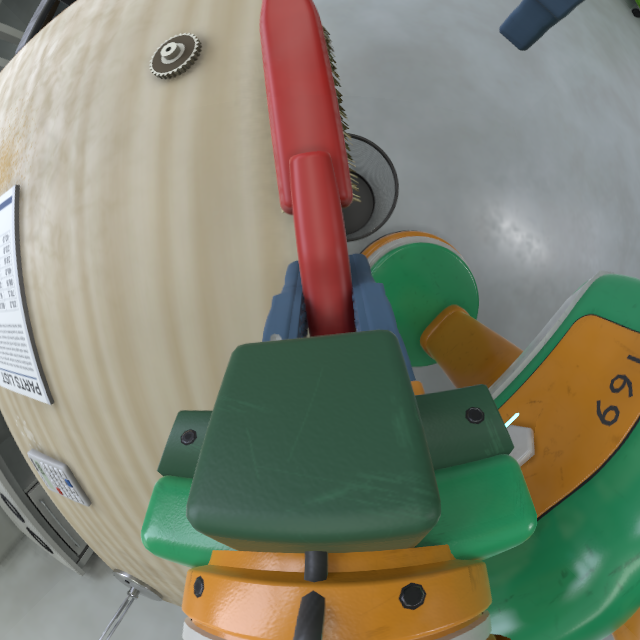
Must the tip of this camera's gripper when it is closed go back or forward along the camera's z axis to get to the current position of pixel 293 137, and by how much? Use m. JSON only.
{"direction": "back", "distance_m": 0.050}

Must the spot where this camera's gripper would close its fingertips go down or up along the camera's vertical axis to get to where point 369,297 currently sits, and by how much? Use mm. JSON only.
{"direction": "down", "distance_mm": 20}

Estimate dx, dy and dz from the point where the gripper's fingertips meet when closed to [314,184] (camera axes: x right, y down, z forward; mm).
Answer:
(-7, -30, -50)

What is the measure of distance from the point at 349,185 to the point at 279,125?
0.151 ft

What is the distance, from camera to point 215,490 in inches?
1.15

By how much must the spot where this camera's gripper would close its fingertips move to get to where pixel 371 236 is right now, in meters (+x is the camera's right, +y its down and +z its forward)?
(0.160, -0.239, 0.717)

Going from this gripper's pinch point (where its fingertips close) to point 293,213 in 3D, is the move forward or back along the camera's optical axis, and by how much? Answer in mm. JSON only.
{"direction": "back", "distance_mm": 42}

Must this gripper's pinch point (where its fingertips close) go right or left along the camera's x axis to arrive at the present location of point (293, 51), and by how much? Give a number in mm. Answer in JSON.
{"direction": "left", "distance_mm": 19}

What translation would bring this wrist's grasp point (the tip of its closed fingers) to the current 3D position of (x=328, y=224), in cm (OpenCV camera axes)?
(-0.1, -1.2, -4.7)

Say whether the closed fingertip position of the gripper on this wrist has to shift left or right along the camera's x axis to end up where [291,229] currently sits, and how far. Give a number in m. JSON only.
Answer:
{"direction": "left", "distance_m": 0.025}

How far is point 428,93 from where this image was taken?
725 mm

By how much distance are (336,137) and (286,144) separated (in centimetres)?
2.4

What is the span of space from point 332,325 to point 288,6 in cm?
18.8

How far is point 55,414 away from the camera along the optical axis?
27.3cm

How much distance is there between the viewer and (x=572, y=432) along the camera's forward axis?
0.334 ft

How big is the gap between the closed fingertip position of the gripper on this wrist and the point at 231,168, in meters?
0.108

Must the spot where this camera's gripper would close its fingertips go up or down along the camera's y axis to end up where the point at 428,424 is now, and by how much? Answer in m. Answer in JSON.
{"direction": "down", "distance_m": 0.052}

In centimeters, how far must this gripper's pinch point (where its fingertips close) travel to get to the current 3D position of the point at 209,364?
13.2

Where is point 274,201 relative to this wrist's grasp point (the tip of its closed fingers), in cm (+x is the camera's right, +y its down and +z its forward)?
(-3.7, -5.4, 2.2)

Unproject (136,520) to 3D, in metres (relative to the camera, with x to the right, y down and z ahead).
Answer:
(-0.303, 0.331, 0.321)
